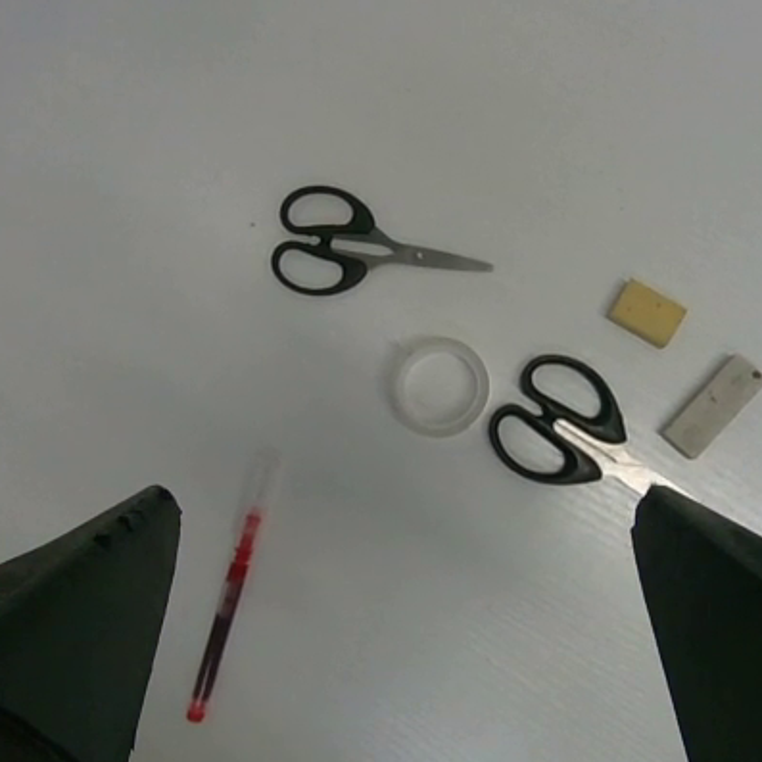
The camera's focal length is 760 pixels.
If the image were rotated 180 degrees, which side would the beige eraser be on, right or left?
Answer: left
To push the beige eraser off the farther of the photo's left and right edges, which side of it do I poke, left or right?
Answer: right
